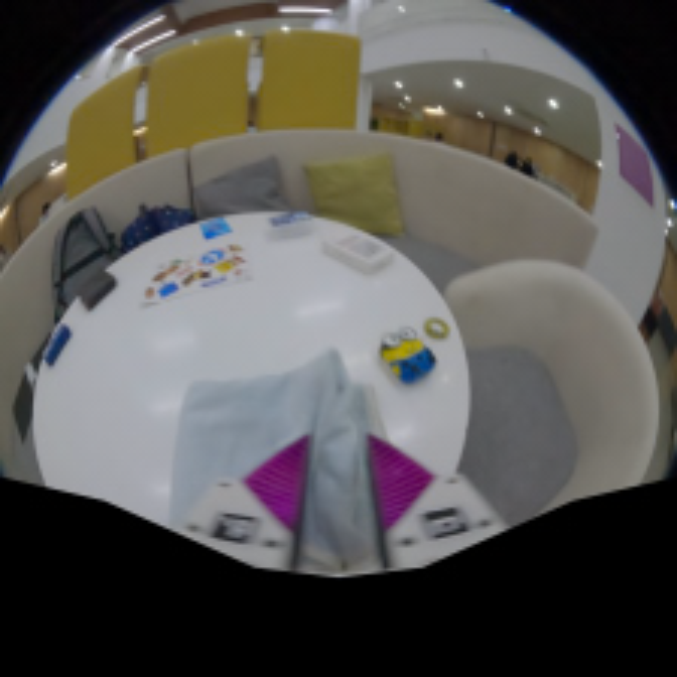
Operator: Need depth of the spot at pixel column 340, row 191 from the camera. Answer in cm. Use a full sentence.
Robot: The depth of the spot at pixel column 340, row 191 is 103.8 centimetres.
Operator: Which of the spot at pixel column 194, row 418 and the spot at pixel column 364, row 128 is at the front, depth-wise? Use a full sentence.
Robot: Of the spot at pixel column 194, row 418 and the spot at pixel column 364, row 128, the shallower in depth is the spot at pixel column 194, row 418.
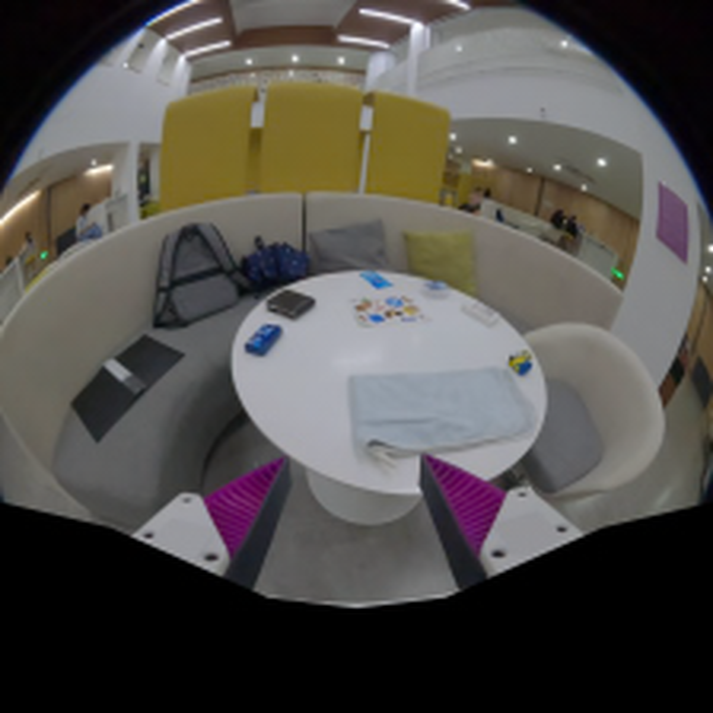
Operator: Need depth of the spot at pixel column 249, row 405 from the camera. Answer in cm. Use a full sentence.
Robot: The depth of the spot at pixel column 249, row 405 is 49.2 centimetres.
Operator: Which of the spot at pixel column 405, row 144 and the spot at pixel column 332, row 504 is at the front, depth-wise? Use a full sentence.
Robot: Of the spot at pixel column 405, row 144 and the spot at pixel column 332, row 504, the shallower in depth is the spot at pixel column 332, row 504.
